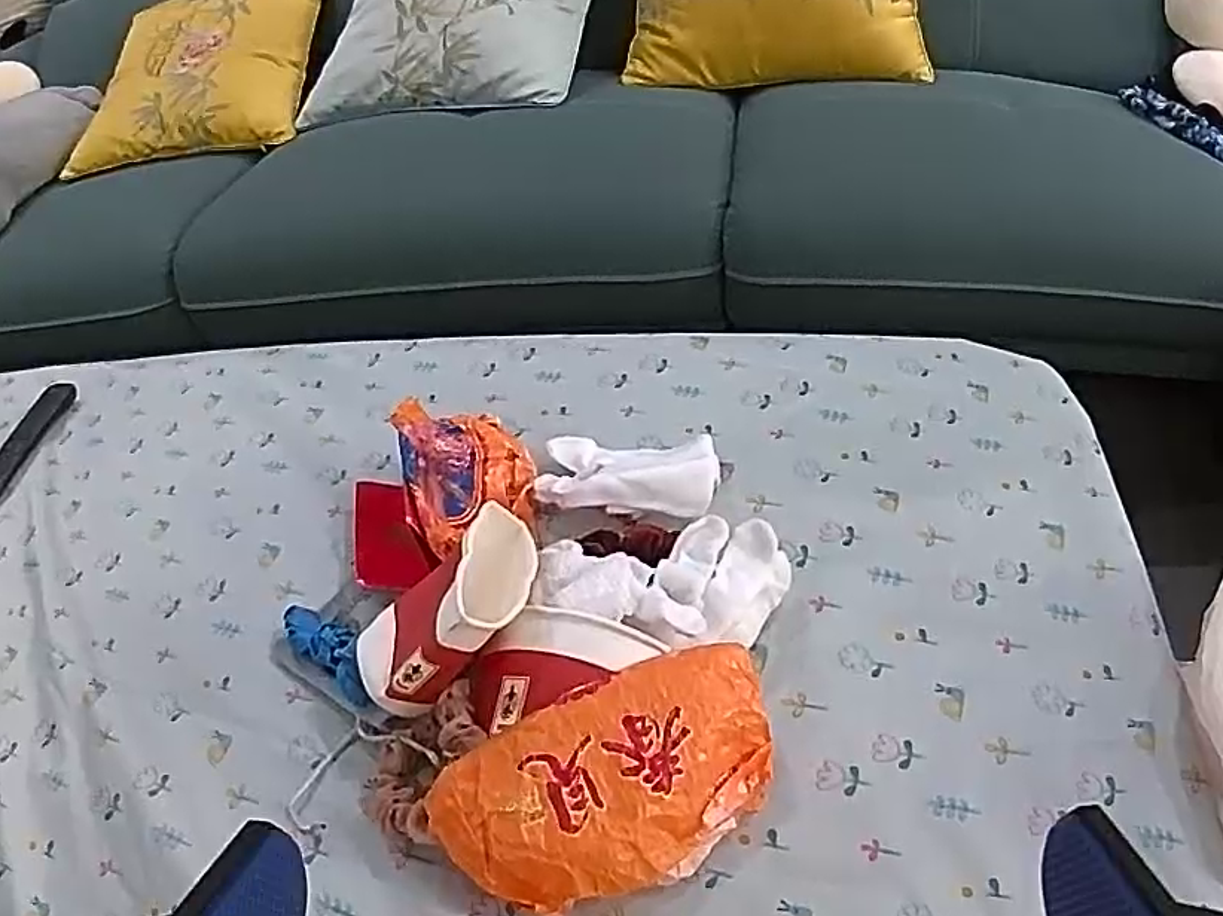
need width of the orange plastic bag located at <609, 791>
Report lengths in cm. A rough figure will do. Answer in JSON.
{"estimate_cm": 8}
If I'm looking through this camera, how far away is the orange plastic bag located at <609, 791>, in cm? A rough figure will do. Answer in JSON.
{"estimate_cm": 35}
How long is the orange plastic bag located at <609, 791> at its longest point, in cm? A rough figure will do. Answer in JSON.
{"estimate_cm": 14}
